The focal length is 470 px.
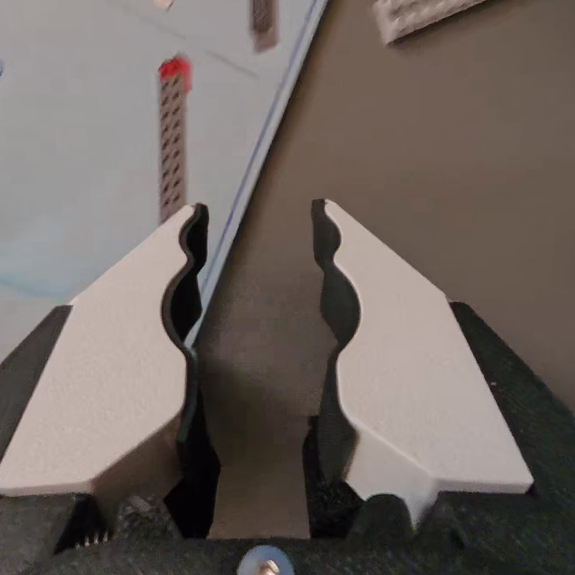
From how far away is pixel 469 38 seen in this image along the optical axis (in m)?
0.202

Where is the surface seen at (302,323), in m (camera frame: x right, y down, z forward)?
(0.005, 0.013, 0.190)

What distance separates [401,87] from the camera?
0.193 meters

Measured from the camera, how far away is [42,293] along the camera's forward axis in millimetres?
151

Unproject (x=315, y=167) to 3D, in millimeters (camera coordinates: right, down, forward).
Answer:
(10, -49, 184)

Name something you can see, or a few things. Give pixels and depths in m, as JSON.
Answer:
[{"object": "open pale-blue instruction booklet", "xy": [80, 4], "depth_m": 0.144}, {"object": "brown table", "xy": [461, 185], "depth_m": 0.211}]

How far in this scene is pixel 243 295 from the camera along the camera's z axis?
17.9 centimetres

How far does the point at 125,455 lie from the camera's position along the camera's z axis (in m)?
0.067

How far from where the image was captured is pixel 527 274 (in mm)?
231

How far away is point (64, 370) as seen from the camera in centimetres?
7.9

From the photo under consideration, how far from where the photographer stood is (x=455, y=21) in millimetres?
199
